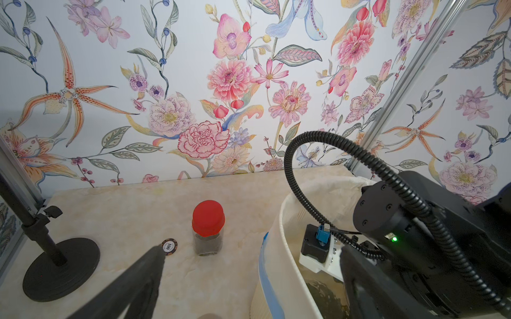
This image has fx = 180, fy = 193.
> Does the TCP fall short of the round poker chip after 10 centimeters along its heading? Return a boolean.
True
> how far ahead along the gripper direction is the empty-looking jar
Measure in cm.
21.8
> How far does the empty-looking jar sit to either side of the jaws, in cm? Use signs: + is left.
9.4
